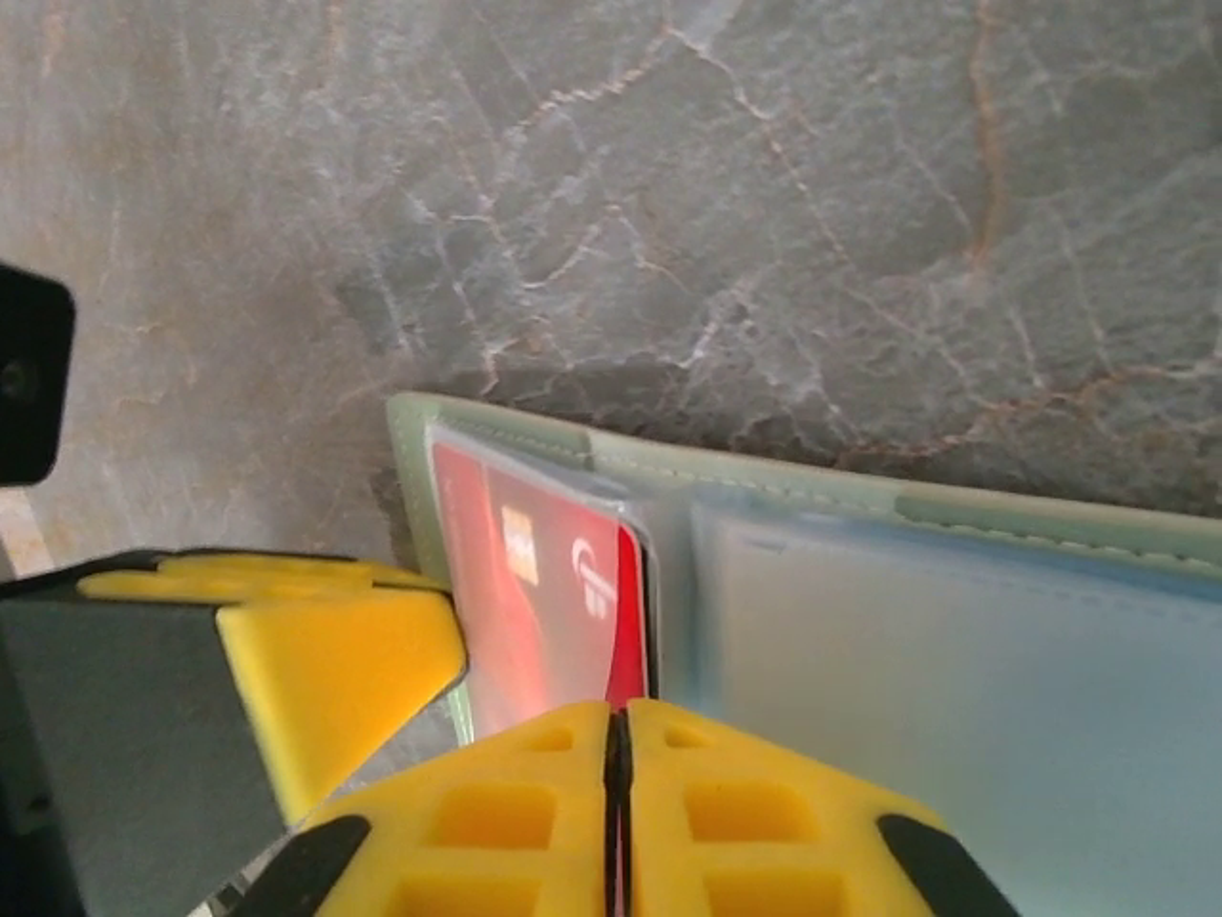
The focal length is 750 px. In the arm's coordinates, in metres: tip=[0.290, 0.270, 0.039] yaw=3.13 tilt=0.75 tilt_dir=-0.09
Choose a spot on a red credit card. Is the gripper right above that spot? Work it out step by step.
Red credit card: at (545, 568)
Spot straight below the gripper: (686, 682)
Gap right in the picture ≈ -0.028 m
Gap up in the picture ≈ 0.008 m
Picture right, in the arm's axes = (cos(yaw), sin(yaw)) = (cos(3.13), sin(3.13)) = (-1.000, 0.012)
Picture up, in the arm's axes = (-sin(yaw), cos(yaw)) = (-0.012, -1.000)
Move = gap right × picture right + gap up × picture up = -0.028 × (-1.000, 0.012) + 0.008 × (-0.012, -1.000) = (0.028, -0.008) m
Goal = tip + move = (0.290, 0.270) + (0.028, -0.008) = (0.318, 0.262) m
Length of the move = √(0.028² + (-0.008)²) = 0.029 m
Lined up (within 0.02 m)? 0.029 ≥ 0.02, so no
